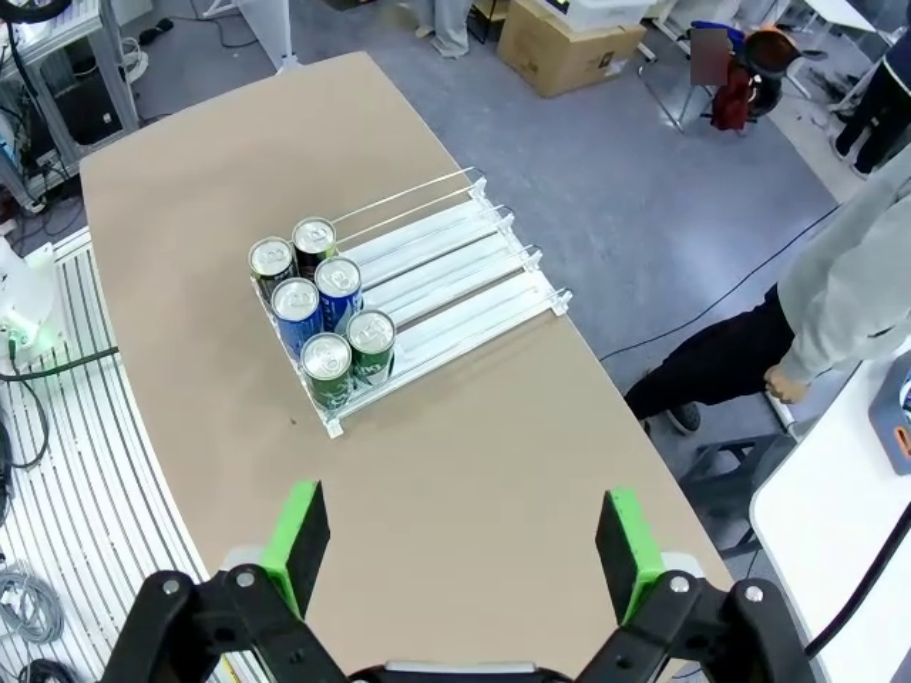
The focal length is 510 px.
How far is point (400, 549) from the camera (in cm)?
58.5
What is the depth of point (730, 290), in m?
1.96
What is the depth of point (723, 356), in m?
1.07
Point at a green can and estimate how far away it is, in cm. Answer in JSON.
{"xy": [328, 352], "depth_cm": 51.2}
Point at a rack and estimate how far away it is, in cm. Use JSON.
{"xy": [453, 278], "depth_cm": 72.2}
